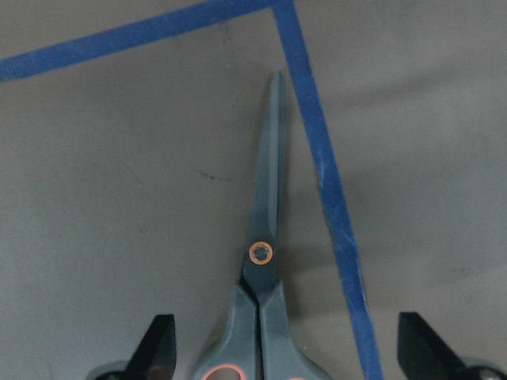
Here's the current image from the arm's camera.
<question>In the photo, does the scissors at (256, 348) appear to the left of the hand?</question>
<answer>yes</answer>
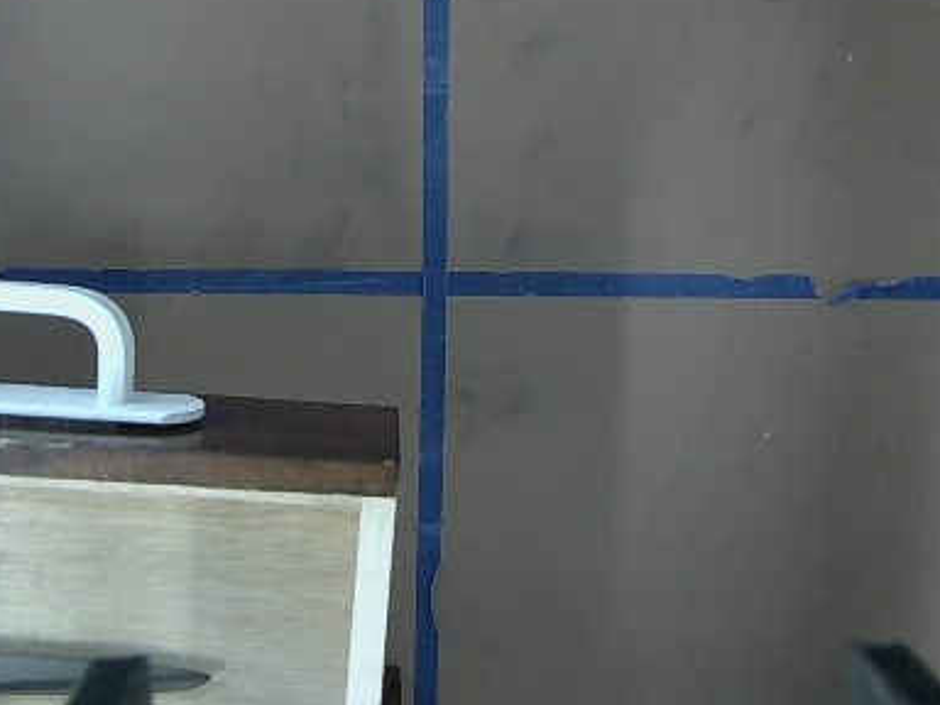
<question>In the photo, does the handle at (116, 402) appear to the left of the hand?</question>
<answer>yes</answer>
